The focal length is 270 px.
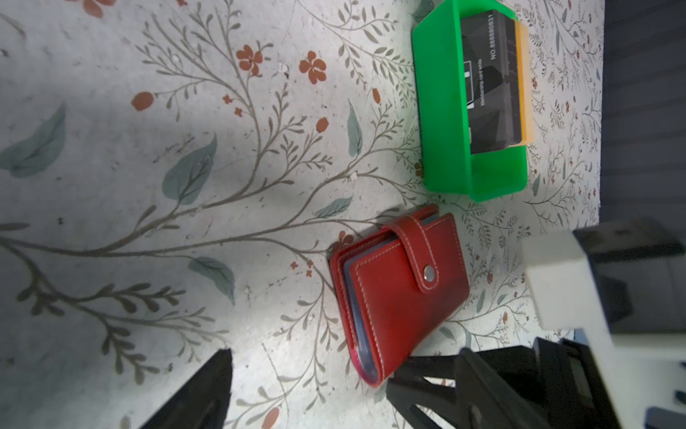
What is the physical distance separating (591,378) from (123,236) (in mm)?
223

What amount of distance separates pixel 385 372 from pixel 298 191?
10.6 cm

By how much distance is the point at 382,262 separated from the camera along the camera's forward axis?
6.29 inches

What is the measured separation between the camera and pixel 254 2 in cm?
13.1

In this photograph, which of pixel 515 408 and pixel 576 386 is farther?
pixel 576 386

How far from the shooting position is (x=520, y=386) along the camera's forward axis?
15.0cm

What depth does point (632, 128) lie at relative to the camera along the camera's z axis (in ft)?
1.779

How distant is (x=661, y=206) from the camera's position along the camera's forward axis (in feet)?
1.657

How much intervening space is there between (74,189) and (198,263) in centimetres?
4.8

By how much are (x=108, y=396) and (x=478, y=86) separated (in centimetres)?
24.8

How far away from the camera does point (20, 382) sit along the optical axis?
0.089 meters

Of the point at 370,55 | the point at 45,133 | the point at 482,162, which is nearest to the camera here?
the point at 45,133

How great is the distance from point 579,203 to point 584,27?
285 mm

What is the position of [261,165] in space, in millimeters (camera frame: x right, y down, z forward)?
(-40, -23, 135)

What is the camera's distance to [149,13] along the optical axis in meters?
0.107

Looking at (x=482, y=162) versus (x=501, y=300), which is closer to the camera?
(x=482, y=162)

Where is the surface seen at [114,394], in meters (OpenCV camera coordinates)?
(-0.086, 0.063, 0.103)

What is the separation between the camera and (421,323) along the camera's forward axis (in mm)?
176

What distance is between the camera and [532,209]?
0.339 meters

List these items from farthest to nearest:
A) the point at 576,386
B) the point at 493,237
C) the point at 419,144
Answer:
the point at 493,237 → the point at 419,144 → the point at 576,386

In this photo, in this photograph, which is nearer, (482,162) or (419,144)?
(419,144)

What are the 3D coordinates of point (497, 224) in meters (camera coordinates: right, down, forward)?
(0.161, 0.009, 0.285)

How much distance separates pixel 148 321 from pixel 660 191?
0.782 metres
